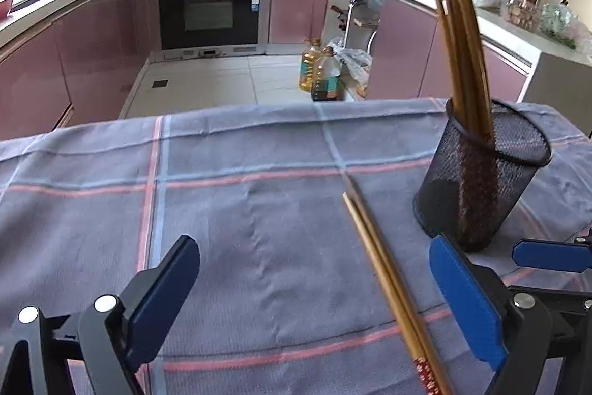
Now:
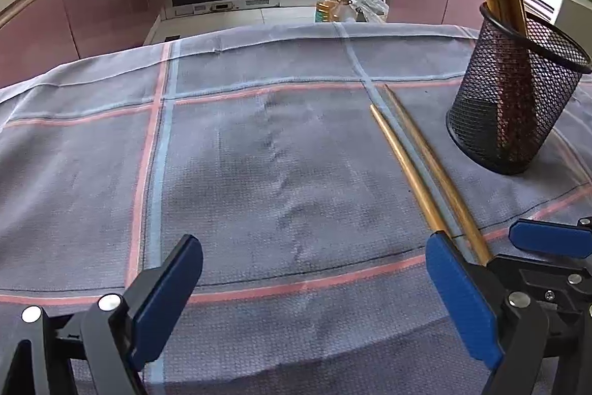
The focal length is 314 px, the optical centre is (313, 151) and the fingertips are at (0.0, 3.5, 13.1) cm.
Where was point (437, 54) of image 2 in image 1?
[409, 132]
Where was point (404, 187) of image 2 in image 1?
[369, 272]
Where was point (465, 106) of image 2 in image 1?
[431, 189]
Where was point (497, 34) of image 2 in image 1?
[460, 135]
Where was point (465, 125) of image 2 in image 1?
[430, 207]
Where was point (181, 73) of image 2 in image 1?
[172, 154]
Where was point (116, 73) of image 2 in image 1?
[111, 146]
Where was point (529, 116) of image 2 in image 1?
[489, 202]
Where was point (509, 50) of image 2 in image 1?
[471, 147]
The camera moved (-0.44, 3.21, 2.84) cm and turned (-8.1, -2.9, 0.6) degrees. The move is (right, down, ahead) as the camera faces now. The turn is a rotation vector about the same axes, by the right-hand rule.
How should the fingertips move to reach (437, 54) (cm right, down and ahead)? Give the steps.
Same point in image 1: (409, 132)
Lens distortion: too large to triangulate
Depth ≈ 29.8 cm
Right of the camera ≈ 12.9 cm
Down from the camera ≈ -10.1 cm
From the fingertips = (right, down, depth) - fingertips = (12.9, -10.1, 29.8) - (0.0, 3.5, 13.1) = (12.9, -13.6, 16.7) cm
Between the fingers? no
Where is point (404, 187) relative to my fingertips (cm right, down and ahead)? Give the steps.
Same point in image 1: (369, 272)
Lens distortion: too large to triangulate
Depth ≈ 18.2 cm
Right of the camera ≈ 5.5 cm
Down from the camera ≈ 2.1 cm
From the fingertips = (right, down, depth) - fingertips = (5.5, 2.1, 18.2) - (0.0, 3.5, 13.1) = (5.5, -1.4, 5.1) cm
Between the fingers? no
